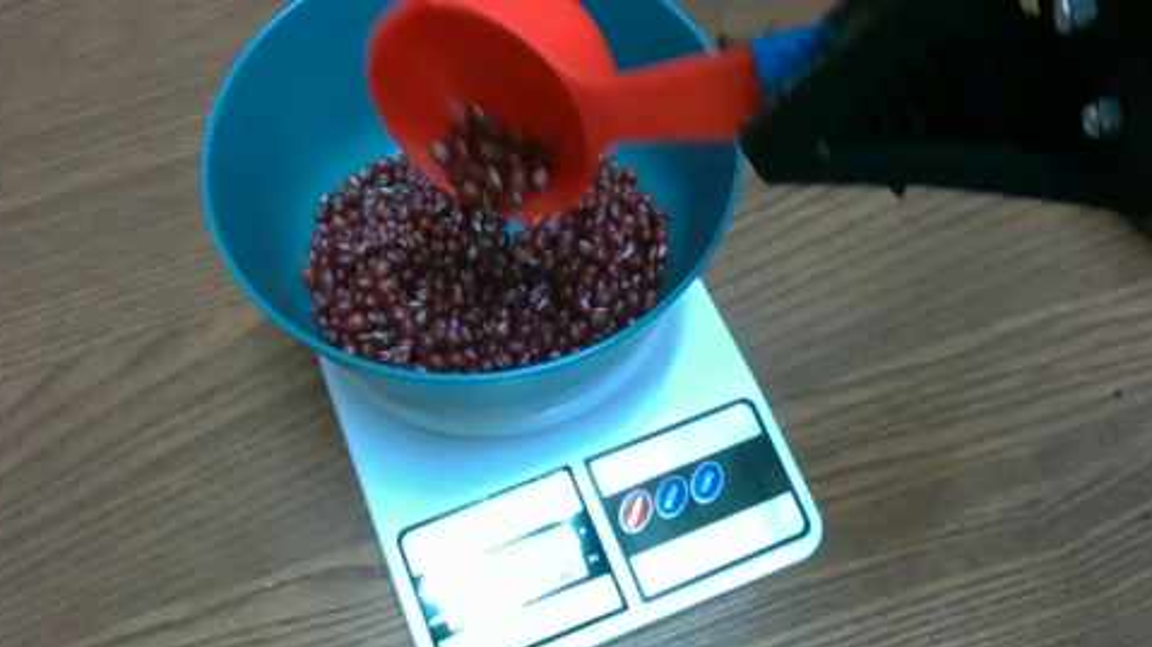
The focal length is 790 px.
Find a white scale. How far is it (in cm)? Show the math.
Pixel: (566, 527)
Endpoints: (379, 535), (765, 401)
Span in the image = √((765 − 379)² + (535 − 401)²) = 409 px
Actual span ≈ 15.2 cm
Depth = focal length × actual span / span in the image = 790 × 15.2 / 409 = 29.4 cm
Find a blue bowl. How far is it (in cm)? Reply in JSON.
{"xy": [297, 131], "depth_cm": 27.9}
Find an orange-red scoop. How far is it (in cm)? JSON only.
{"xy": [501, 56], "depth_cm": 18.7}
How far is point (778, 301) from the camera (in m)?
0.335
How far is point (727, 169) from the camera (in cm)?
24.4
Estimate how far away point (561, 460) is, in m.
0.289
